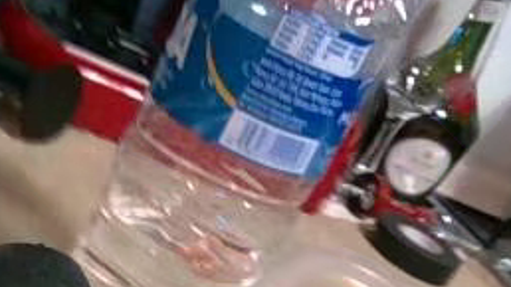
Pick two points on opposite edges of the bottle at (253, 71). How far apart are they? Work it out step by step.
Physical size ≈ 5.9 cm
Opposite edges: (173, 34), (353, 117)
Size in the image = √((353 − 173)² + (117 − 34)²) = 198 px
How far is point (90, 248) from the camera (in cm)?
27.7
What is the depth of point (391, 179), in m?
0.706
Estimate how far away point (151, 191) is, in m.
0.251
